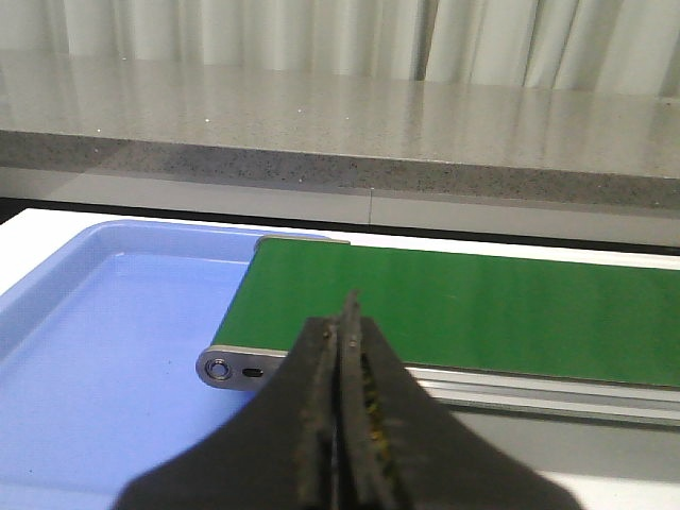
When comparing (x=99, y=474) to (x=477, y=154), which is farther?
(x=477, y=154)

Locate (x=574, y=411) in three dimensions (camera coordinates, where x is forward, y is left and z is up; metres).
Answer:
(0.304, -0.135, -0.104)

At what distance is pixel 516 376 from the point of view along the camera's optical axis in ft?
0.994

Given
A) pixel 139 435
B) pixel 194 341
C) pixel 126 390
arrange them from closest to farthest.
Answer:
pixel 139 435
pixel 126 390
pixel 194 341

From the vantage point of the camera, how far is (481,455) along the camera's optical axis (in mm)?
66

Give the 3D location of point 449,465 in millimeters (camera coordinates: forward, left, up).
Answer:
(63, -13, -28)

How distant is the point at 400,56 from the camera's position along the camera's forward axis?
1128mm

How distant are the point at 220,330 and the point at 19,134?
43.5 centimetres

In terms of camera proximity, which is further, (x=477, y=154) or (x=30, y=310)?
(x=477, y=154)

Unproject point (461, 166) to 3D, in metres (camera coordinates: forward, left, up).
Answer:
(0.586, -0.136, 0.073)

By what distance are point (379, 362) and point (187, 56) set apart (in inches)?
46.98

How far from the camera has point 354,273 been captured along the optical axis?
399mm

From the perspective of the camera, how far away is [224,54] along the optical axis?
3.759 ft

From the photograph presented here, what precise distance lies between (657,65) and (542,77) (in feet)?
0.800

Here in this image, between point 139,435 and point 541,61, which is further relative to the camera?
point 541,61

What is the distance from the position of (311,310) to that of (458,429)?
0.283m

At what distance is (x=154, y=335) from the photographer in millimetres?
420

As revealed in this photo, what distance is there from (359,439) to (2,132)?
0.661 m

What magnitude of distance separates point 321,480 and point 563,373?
0.276 metres

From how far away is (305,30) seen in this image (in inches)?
44.14

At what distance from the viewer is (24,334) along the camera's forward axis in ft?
1.327

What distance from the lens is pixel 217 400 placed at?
1.173 ft

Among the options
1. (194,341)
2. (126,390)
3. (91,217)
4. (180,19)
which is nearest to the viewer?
(126,390)
